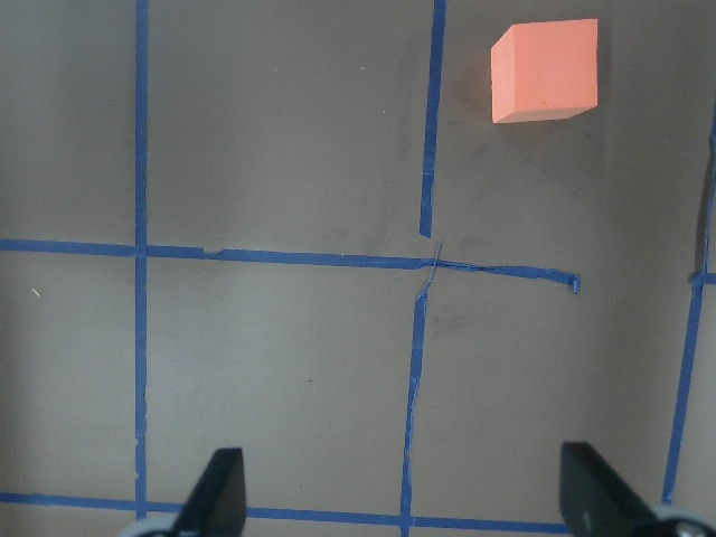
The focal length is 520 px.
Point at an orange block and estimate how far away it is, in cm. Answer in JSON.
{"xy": [543, 60], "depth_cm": 36.8}
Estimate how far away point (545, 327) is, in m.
0.452
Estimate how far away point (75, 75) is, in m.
0.430
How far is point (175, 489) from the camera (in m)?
0.478
